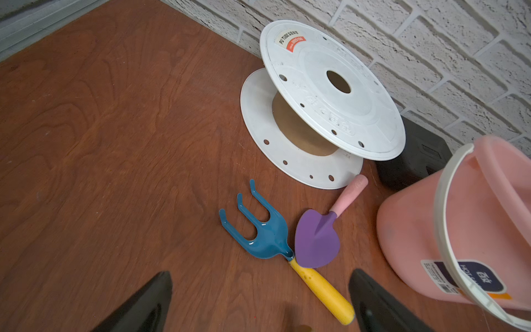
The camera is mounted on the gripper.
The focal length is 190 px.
### What's the horizontal offset of the round pink plastic bucket at <474, 213> from the tool tip in this view in inches?
Right by 9.5 inches.

### Give the straight-line distance between the purple trowel at <316, 235> and the tool tip. Give it in inches.
8.1 inches.

### Would the round pink plastic bucket at <474, 213> remain out ahead of the end effector after it moves 2.7 inches forward? Reply YES or NO.
YES.

